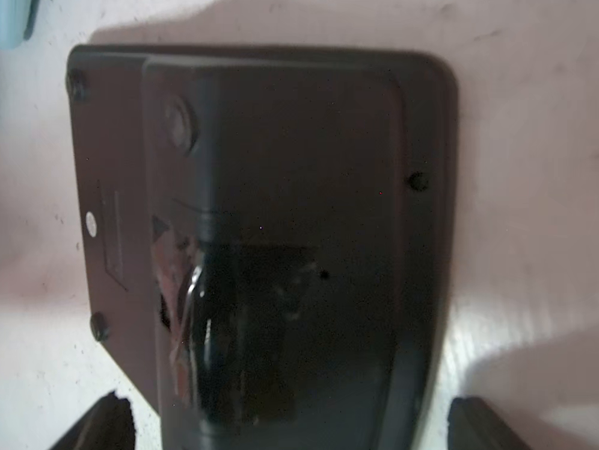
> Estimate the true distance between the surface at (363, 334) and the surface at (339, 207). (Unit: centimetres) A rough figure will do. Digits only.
3
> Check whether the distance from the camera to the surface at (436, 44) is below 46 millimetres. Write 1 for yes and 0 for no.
0
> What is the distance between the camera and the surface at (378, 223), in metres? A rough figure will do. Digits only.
0.09
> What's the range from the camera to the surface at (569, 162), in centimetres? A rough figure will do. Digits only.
8
